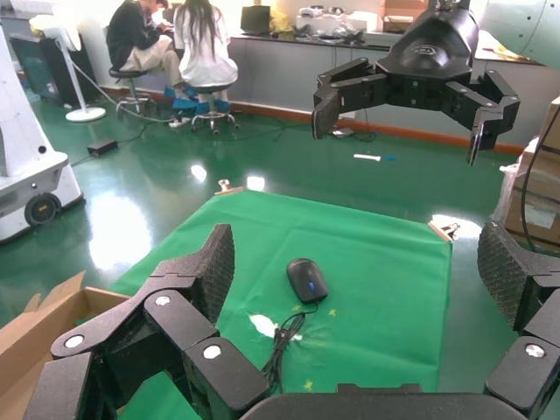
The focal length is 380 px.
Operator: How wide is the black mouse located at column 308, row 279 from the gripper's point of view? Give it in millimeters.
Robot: 57 mm
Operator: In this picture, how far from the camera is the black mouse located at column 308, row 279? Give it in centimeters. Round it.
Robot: 67 cm
